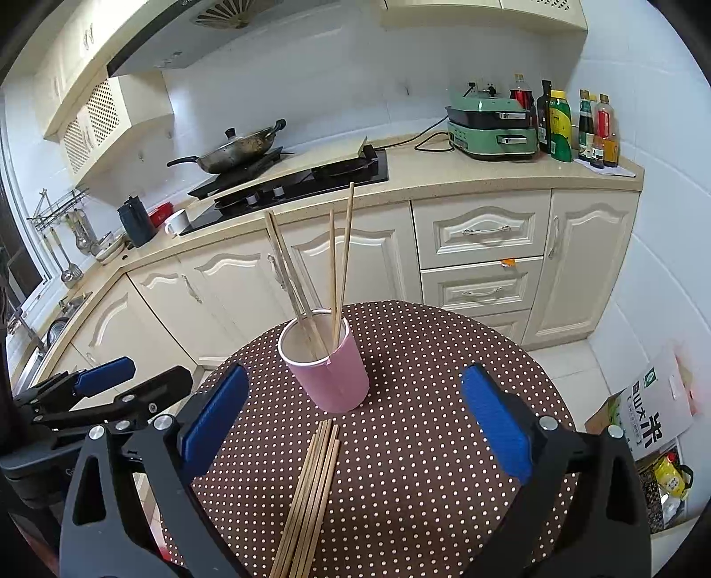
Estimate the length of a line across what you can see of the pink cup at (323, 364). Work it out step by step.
True size ≈ 7.3 cm
Edge pixels: (295, 376), (358, 350)
Size in pixels = √((358 − 295)² + (376 − 350)²) = 68 px
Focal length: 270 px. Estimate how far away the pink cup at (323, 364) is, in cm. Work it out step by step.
Depth = focal length × true size / size in pixels = 270 × 7.3 / 68 = 29.0 cm
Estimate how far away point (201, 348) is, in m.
1.20
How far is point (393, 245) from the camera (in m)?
0.74
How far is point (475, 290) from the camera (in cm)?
81.1
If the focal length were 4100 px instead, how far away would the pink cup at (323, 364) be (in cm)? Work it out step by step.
Depth = focal length × true size / size in pixels = 4100 × 7.3 / 68 = 440.1 cm
